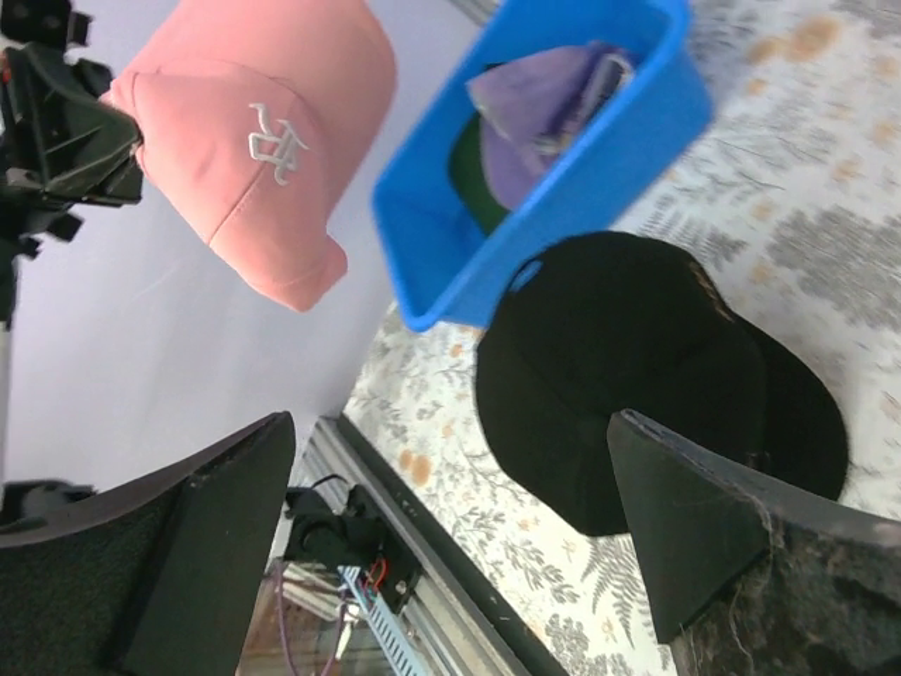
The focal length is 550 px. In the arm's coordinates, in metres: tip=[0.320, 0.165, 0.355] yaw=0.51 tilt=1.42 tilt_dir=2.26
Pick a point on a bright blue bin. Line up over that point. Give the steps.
Bright blue bin: pixel (596, 193)
Where the gripper would land: (855, 531)
Offset right in the picture ≈ -0.114 m
Offset up in the picture ≈ 0.321 m
Picture right, in the arm's axes = (cos(yaw), sin(yaw)) = (cos(0.51), sin(0.51)) = (0.873, 0.488)
Picture up, in the arm's axes = (-sin(yaw), cos(yaw)) = (-0.488, 0.873)
Move = offset right × picture right + offset up × picture up = -0.114 × (0.873, 0.488) + 0.321 × (-0.488, 0.873) = (-0.256, 0.225) m
Target = tip + move = (0.320, 0.165) + (-0.256, 0.225) = (0.064, 0.390) m
Distance to move = √((-0.256)² + 0.225²) = 0.341 m
Lined up to begin with (within 0.02 m)? 0.341 ≥ 0.02, so no
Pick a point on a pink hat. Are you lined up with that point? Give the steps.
Pink hat: pixel (258, 99)
Where the gripper would land: (855, 531)
Offset right in the picture ≈ -0.164 m
Offset up in the picture ≈ 0.250 m
Picture right, in the arm's axes = (cos(yaw), sin(yaw)) = (cos(0.51), sin(0.51)) = (0.873, 0.488)
Picture up, in the arm's axes = (-sin(yaw), cos(yaw)) = (-0.488, 0.873)
Move = offset right × picture right + offset up × picture up = -0.164 × (0.873, 0.488) + 0.250 × (-0.488, 0.873) = (-0.265, 0.138) m
Target = tip + move = (0.320, 0.165) + (-0.265, 0.138) = (0.055, 0.303) m
Distance to move = √((-0.265)² + 0.138²) = 0.299 m
Lined up (within 0.02 m)? 0.299 ≥ 0.02, so no
